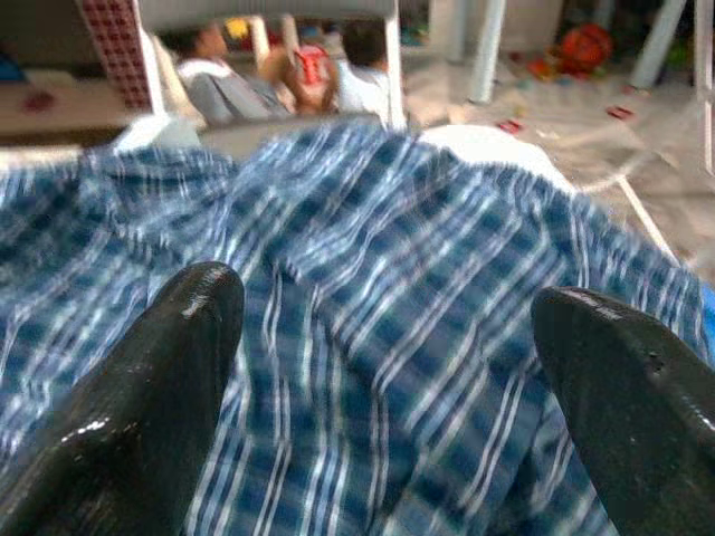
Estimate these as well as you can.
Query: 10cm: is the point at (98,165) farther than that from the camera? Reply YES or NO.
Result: YES.
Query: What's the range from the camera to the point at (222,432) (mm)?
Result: 167mm.
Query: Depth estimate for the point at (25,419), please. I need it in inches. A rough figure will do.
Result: 7in.
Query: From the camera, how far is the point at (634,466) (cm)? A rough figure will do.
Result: 7cm.
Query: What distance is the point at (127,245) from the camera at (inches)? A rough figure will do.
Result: 9in.
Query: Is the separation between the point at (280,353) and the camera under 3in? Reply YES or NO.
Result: NO.
